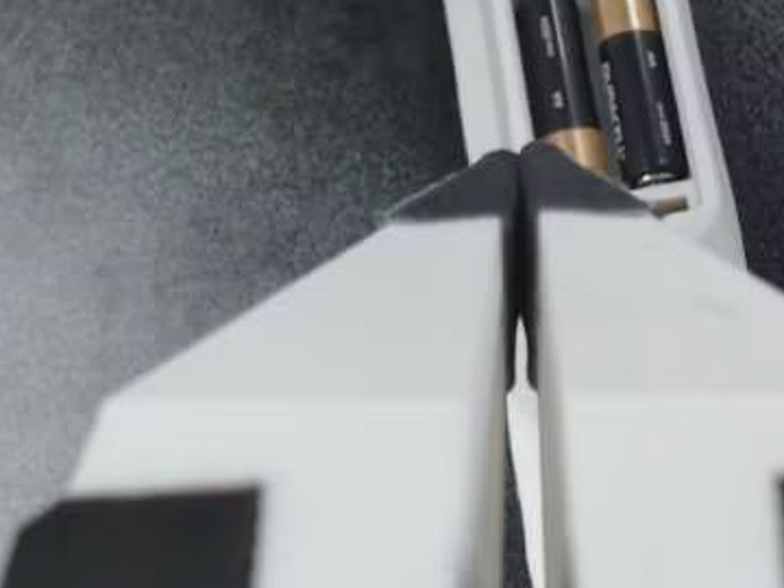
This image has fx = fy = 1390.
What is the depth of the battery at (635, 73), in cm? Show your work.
Real size ≈ 1.4 cm
Edge pixels: (602, 80), (666, 67)
Size in the image = √((666 − 602)² + (80 − 67)²) = 65 px
Depth = focal length × real size ÷ size in the image = 1390 × 1.4 ÷ 65 = 29.9 cm
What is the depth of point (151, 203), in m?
0.32
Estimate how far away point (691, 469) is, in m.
0.06
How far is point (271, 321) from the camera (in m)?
0.08
